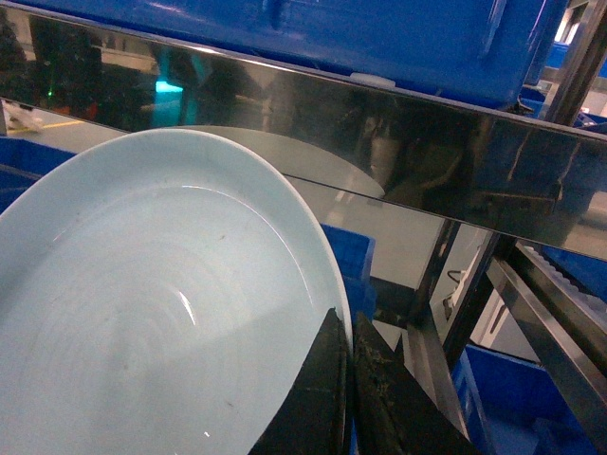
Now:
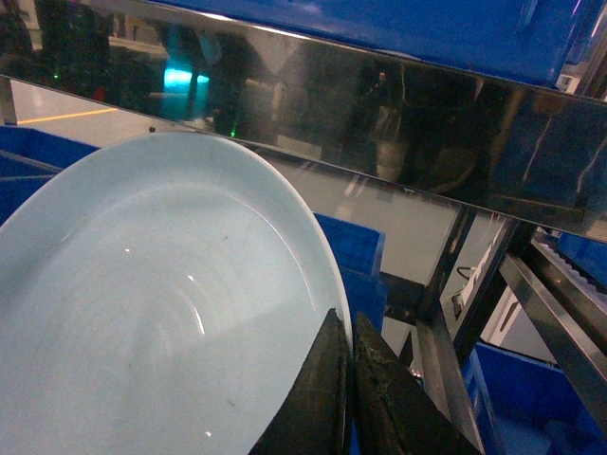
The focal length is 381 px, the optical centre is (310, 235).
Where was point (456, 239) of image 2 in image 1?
[445, 242]
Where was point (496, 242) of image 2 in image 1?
[483, 245]
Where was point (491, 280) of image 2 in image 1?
[479, 282]
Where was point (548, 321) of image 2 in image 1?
[533, 323]
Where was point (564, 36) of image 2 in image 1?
[521, 62]
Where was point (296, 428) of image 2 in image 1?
on the gripper
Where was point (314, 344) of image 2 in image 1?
on the gripper
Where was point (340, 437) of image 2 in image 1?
on the gripper
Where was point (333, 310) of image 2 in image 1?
on the gripper
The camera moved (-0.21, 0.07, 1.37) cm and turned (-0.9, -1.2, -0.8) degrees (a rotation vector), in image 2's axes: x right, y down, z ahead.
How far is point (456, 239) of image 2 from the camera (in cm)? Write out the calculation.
Match in image 1: (445, 242)
Lens distortion: small
Corrected for the turn = (445, 242) rotated by (0.9, 1.2, 0.8) degrees = (454, 238)
Shift in x = 454 − 456 = -2 px, too small to triangulate
Depth by eye ≈ 87.9 cm
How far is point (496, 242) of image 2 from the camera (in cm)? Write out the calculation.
Match in image 1: (483, 245)
Lens distortion: small
Corrected for the turn = (483, 245) rotated by (0.9, 1.2, 0.8) degrees = (493, 242)
Shift in x = 493 − 496 = -3 px, too small to triangulate
Depth by eye ≈ 83.5 cm
